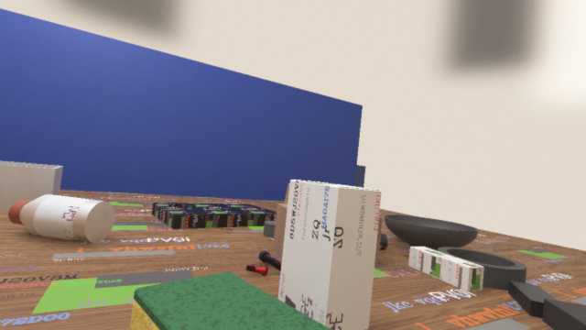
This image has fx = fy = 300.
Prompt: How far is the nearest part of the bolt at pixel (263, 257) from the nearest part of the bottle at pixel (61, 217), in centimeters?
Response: 19.5cm

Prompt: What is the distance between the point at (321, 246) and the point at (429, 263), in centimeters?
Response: 25.0cm

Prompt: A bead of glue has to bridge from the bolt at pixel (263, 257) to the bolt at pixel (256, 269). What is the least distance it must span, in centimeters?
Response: 1.2cm

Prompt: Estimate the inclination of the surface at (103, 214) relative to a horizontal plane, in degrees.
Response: 90 degrees

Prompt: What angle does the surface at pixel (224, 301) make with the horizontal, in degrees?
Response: 0 degrees

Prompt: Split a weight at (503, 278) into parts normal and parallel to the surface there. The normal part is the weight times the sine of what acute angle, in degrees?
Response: 0 degrees

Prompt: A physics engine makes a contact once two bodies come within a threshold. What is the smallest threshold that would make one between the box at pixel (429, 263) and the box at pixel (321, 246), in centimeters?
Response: 18.9cm

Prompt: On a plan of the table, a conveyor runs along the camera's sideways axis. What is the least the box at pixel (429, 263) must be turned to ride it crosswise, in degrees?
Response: 23 degrees

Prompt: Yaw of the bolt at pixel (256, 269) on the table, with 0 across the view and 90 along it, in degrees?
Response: 16 degrees

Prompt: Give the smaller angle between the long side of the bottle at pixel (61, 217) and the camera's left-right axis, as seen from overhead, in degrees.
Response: 4 degrees

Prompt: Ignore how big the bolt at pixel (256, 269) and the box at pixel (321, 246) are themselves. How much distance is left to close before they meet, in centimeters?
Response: 7.1cm

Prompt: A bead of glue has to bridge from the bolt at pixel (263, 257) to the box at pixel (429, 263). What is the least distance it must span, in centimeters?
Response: 17.9cm

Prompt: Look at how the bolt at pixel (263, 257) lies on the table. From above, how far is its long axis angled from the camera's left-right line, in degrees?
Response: 57 degrees

